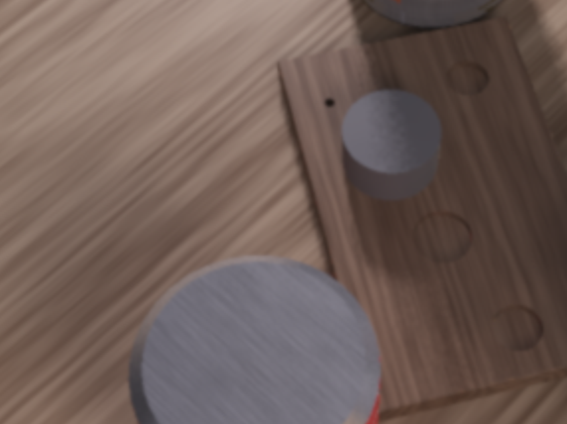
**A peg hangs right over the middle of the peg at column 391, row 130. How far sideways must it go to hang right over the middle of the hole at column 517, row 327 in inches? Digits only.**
3.3

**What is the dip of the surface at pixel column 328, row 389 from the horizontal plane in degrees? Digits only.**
0

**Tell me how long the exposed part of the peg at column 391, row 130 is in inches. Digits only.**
0.8

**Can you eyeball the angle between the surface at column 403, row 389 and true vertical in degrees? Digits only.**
90

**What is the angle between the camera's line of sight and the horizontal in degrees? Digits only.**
60

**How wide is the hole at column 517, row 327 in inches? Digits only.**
0.7

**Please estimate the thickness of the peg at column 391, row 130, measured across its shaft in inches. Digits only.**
1.5

